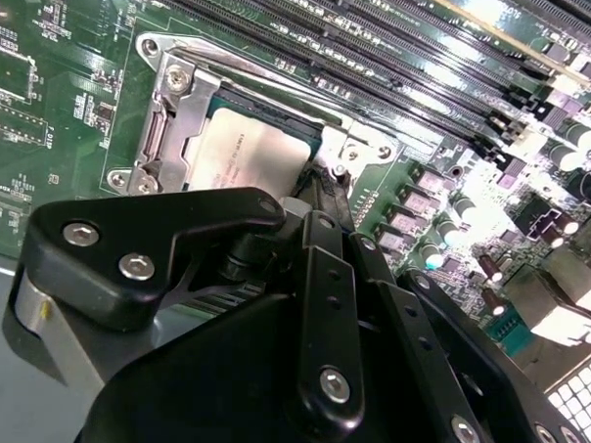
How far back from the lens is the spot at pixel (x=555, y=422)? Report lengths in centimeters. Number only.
9
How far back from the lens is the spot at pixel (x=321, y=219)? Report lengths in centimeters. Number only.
13
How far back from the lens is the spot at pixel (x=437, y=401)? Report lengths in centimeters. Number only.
7
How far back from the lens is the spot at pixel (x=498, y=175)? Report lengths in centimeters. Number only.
16
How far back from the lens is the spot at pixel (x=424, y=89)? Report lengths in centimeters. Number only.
14
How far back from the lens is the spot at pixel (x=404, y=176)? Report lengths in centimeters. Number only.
16
